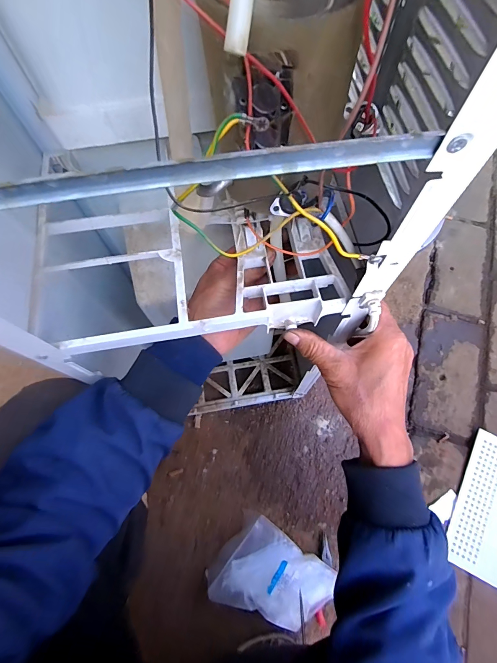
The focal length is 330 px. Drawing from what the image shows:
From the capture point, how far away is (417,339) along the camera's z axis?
32.15 inches

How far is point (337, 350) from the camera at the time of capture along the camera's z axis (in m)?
0.309

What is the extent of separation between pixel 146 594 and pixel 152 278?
1.994ft

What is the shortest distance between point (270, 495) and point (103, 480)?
1.598 ft

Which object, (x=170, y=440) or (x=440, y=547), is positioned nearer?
(x=440, y=547)

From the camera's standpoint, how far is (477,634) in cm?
63.8

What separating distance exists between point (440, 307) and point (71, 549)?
905 mm

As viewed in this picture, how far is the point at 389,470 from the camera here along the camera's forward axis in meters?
0.271

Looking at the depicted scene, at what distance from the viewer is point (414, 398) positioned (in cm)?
77.0

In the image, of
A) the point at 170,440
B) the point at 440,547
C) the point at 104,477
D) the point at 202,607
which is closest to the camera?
the point at 440,547

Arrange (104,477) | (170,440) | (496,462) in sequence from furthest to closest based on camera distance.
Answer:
(496,462)
(170,440)
(104,477)

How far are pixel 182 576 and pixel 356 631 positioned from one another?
0.500 meters

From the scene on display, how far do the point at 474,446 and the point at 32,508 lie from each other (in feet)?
2.706

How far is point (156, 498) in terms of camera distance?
69.3 centimetres

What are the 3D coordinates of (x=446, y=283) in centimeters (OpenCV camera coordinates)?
(53.0, -13.0, 88.5)

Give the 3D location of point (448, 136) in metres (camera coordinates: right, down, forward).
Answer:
(0.085, -0.083, 0.140)

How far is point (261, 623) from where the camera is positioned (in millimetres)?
615

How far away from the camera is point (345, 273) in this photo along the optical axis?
30.3 centimetres

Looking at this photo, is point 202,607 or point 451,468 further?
point 451,468

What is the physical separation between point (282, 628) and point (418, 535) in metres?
0.523

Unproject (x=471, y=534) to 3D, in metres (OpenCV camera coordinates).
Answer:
(0.453, 0.414, 0.671)

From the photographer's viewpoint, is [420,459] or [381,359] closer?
[381,359]

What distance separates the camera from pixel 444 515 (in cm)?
68.8
